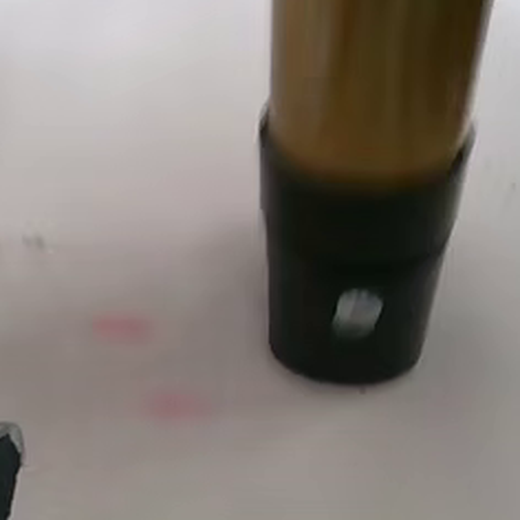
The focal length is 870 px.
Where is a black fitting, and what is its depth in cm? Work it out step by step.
Pixel: (353, 250)
Opposite edges: (266, 244), (439, 268)
Apparent span = sqrt((439 - 266)^2 + (268 - 244)^2) = 175 px
True span ≈ 2.7 cm
Distance from the camera = focal length * true span / apparent span = 870 * 2.7 / 175 = 13.4 cm
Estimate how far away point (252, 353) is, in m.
0.149
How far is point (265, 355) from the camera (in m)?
0.149
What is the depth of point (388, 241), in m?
0.126
